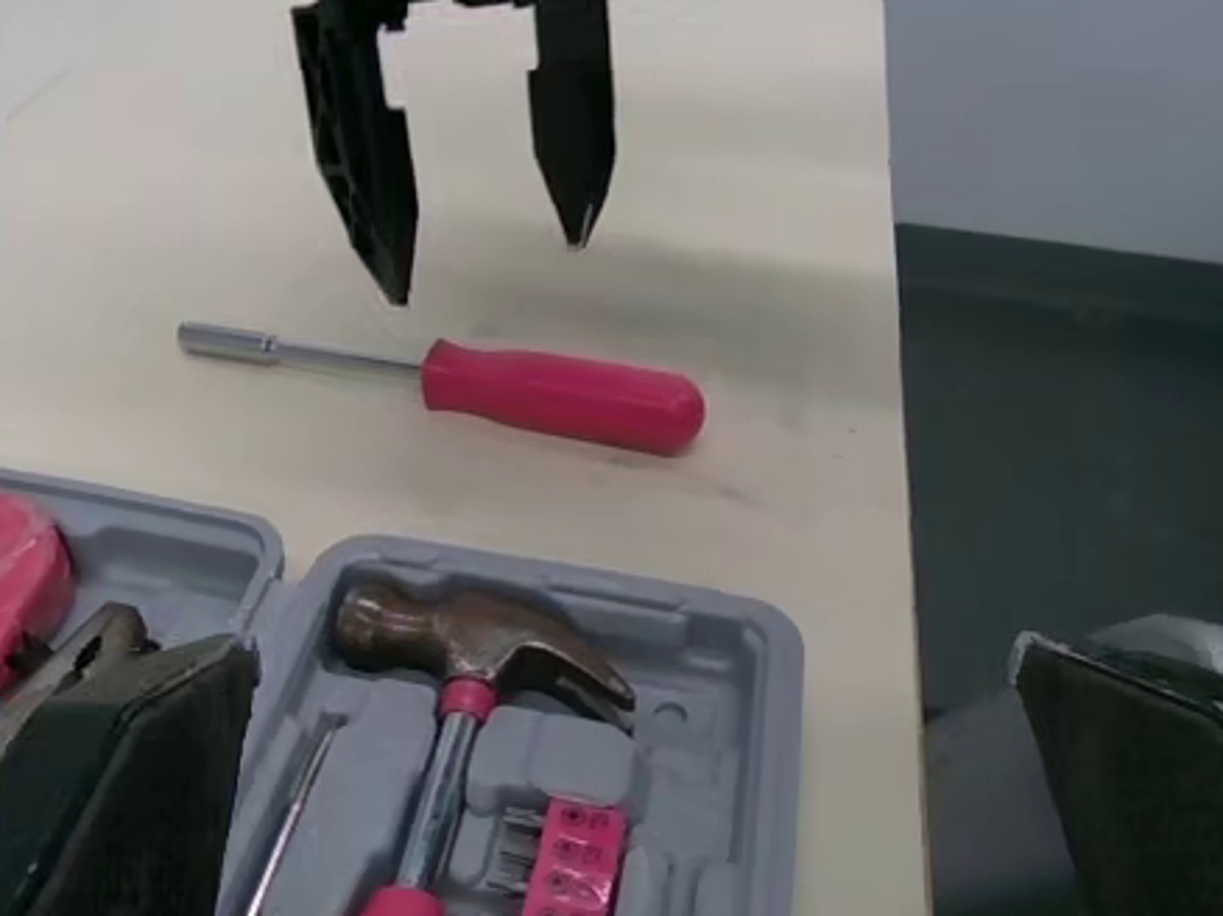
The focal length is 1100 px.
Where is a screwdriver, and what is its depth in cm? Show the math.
Position in the image: (618, 406)
Endpoints: (435, 409), (447, 341)
Size in pixels = sqrt((447 - 435)^2 + (409 - 341)^2) = 69 px
Actual size: about 2.2 cm
Distance = focal length * actual size / size in pixels = 1100 * 2.2 / 69 = 35.1 cm
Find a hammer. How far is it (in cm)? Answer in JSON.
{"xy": [495, 646], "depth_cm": 25.1}
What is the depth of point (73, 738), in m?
0.07
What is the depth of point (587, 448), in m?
0.34
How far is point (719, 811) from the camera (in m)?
0.23
